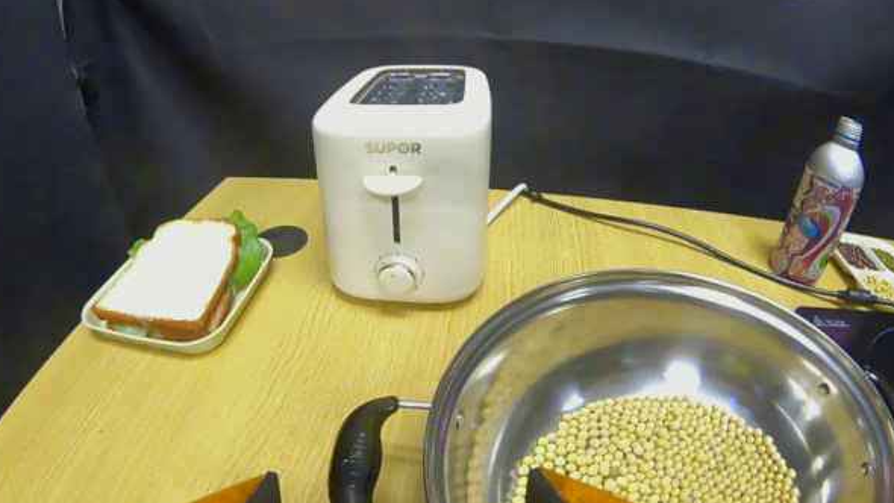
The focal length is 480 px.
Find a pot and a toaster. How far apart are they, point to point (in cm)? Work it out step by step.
Pot: at (628, 331), depth ≈ 27.7 cm
Toaster: at (405, 118), depth ≈ 29.3 cm
Offset across the image ≈ 20.5 cm
Depth offset = 29.3 - 27.7 = 1.6 cm
Distance = √(offset across the image² + depth offset²) = √(20.5² + 1.6²) = 20.6 cm
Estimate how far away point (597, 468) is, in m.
0.240
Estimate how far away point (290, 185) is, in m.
0.547
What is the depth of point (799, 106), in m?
0.485
